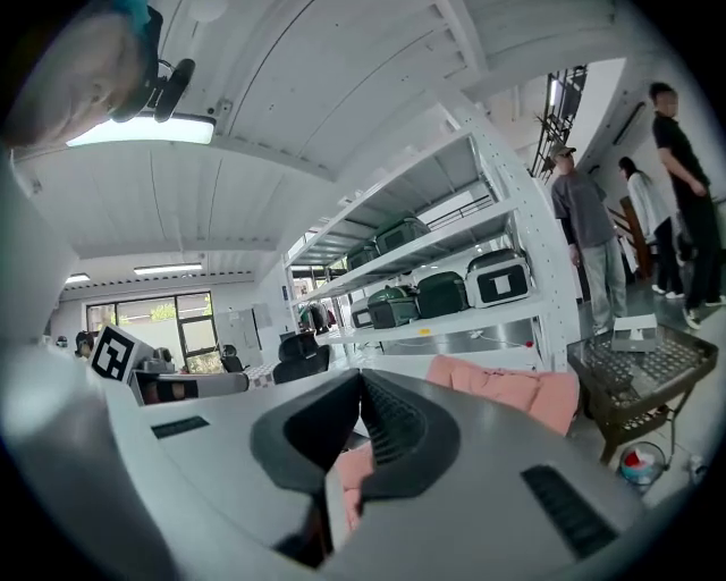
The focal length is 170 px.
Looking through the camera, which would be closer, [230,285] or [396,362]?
[396,362]

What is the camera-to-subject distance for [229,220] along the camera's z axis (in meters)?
2.023

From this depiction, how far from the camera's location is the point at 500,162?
498mm

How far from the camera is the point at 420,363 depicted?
1.314 meters

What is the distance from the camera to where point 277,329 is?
4206 millimetres

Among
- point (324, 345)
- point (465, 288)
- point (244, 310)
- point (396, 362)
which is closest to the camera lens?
point (465, 288)

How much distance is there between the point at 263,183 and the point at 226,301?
3.300 meters

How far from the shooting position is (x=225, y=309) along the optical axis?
346.4cm

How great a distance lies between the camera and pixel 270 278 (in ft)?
14.827

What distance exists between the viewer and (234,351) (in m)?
1.871

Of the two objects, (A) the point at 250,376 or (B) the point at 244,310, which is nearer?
(A) the point at 250,376

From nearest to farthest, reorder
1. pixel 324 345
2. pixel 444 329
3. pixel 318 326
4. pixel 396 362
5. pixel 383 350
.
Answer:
pixel 444 329 < pixel 324 345 < pixel 396 362 < pixel 383 350 < pixel 318 326

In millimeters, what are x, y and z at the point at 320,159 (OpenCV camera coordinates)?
(-493, -1432, 1611)

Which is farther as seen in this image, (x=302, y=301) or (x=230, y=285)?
(x=230, y=285)

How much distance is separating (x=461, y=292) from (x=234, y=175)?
235.1 cm

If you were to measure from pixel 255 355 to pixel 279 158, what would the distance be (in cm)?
405.6

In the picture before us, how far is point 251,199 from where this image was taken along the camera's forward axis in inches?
71.79

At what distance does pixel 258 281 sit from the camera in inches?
163.48

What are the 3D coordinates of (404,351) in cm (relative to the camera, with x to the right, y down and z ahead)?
(70.2, 112.1, 287.8)

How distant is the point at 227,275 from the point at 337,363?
3909mm

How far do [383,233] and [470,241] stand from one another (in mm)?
599

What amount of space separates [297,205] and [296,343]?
2.072m

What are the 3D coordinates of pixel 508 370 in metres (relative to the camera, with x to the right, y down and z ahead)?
(0.525, 0.302, 0.478)
